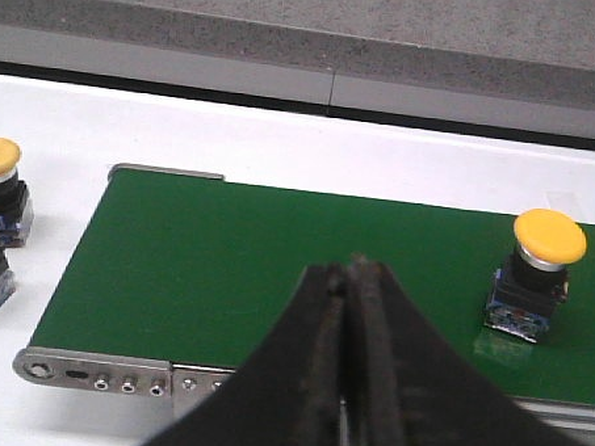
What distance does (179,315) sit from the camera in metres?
0.373

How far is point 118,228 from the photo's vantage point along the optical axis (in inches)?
16.40

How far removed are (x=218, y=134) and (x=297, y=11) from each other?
0.140m

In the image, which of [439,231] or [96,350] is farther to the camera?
[439,231]

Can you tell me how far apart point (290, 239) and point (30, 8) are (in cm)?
36.1

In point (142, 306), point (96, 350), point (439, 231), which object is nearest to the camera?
point (96, 350)

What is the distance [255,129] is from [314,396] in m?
0.557

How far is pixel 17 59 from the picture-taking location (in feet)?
2.108

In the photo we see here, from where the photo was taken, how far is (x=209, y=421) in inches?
2.84

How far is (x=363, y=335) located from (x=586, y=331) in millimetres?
338

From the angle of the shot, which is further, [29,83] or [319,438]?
[29,83]

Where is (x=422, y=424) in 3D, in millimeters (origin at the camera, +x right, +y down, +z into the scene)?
(13, 21, 70)

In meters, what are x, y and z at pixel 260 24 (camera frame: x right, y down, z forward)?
(-0.034, -0.182, 0.580)

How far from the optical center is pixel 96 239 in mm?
409

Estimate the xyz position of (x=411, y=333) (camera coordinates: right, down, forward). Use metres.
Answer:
(0.016, 0.015, 0.091)

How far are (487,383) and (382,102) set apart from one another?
22.67 inches

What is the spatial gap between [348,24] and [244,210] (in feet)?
0.829

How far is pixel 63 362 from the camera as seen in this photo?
1.150 feet

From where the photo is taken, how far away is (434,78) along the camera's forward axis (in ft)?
1.977

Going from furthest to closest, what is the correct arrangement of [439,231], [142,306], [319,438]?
[439,231] → [142,306] → [319,438]

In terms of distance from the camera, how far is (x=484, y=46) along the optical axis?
59.0 cm

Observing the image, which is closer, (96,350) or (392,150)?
(96,350)

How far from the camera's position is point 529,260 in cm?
35.1
